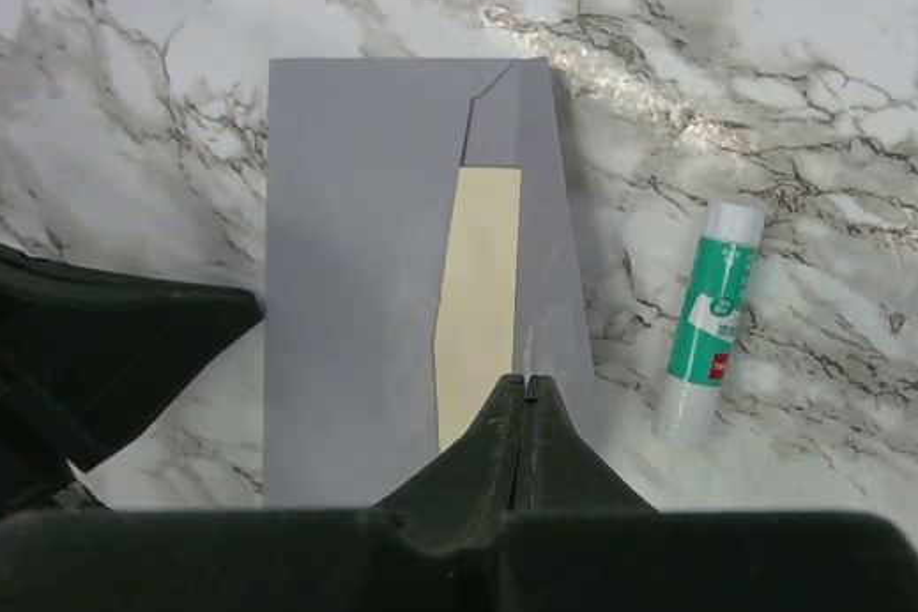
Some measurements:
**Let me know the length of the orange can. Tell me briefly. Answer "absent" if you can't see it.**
absent

